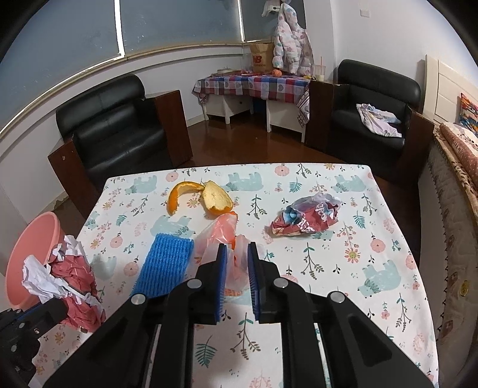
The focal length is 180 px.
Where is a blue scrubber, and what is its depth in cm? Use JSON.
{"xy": [163, 270], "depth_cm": 17.6}
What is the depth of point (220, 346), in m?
0.125
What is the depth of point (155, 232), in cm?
22.8
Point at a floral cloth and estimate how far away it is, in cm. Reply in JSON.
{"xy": [362, 256], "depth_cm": 17.2}
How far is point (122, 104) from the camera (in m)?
1.109
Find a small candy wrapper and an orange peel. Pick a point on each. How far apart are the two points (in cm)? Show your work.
Small candy wrapper: at (311, 214), depth ≈ 19.0 cm
Orange peel: at (185, 186), depth ≈ 25.2 cm
Gap across the image ≈ 15.9 cm
Depth gap = 25.2 − 19.0 = 6.2 cm
Straight-line distance = √(gap across the image² + depth gap²) = √(15.9² + 6.2²) = 17.1 cm
